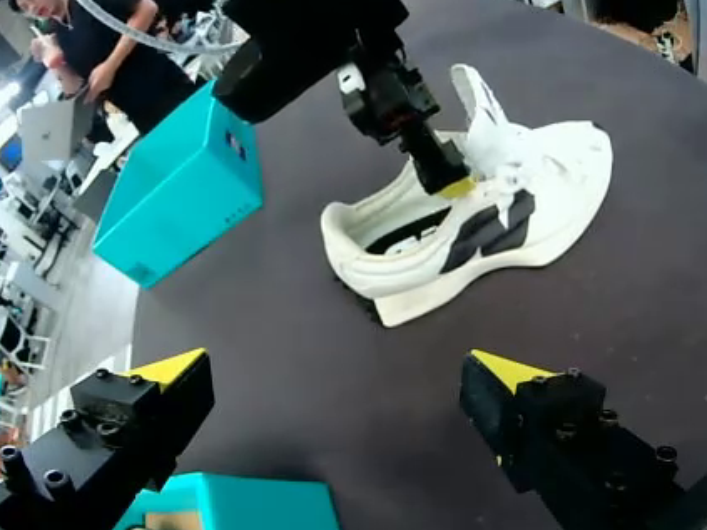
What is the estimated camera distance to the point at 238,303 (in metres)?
0.45

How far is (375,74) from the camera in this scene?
149 mm

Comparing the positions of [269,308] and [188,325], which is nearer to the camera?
[269,308]

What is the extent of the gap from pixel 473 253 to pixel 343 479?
0.738 feet

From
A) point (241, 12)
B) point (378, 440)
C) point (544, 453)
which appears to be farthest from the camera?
point (378, 440)

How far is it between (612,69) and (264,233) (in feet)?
1.85

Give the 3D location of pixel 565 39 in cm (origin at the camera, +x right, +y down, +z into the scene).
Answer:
(35.1, -34.8, 40.7)

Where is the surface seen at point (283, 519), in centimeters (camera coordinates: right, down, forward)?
(-4.7, 18.6, 20.4)

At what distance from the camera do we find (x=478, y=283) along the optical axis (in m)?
0.31

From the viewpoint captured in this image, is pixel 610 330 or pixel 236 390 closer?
pixel 610 330

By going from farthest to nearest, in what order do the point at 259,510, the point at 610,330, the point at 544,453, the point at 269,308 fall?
the point at 269,308 → the point at 610,330 → the point at 259,510 → the point at 544,453

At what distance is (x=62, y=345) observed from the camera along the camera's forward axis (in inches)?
103.77

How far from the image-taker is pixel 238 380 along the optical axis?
1.266ft

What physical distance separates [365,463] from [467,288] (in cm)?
18.3

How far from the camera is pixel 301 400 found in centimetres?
33.6

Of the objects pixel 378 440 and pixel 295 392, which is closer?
pixel 378 440

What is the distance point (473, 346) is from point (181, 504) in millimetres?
295

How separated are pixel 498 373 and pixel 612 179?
12.55 inches

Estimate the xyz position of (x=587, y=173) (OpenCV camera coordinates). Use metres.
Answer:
(0.201, -0.072, 0.247)

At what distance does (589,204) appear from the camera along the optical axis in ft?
0.85

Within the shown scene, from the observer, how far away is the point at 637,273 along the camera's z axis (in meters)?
0.23

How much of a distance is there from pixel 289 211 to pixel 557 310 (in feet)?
1.24

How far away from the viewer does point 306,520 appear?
0.22 meters
